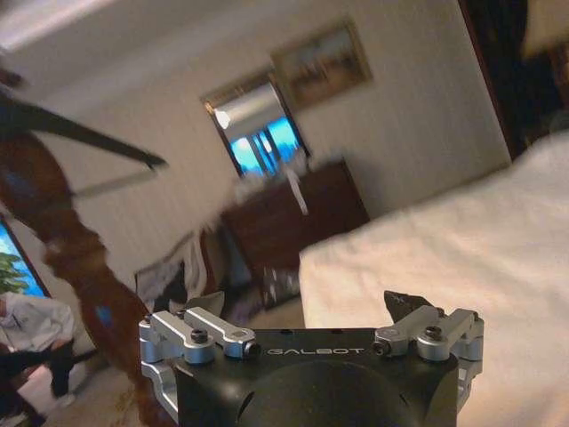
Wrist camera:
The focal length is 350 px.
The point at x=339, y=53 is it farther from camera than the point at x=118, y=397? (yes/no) yes
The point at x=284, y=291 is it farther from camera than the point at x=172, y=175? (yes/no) no
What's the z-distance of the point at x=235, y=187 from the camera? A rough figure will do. approximately 3.1 meters
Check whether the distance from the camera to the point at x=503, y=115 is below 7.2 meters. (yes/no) yes
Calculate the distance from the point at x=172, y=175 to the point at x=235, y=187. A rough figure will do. approximately 0.8 meters
